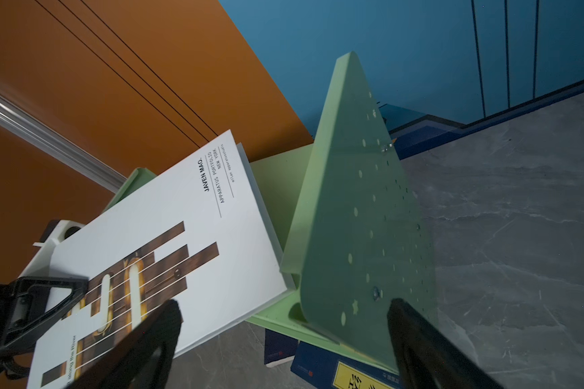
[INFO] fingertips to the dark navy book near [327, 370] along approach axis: 5.1 inches
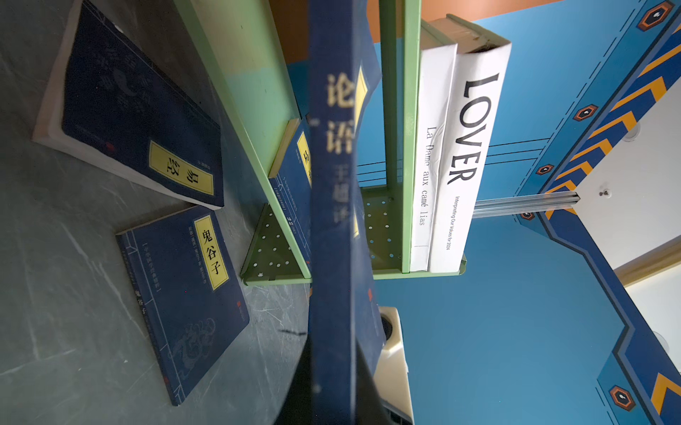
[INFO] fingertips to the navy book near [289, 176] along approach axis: 8.4 inches
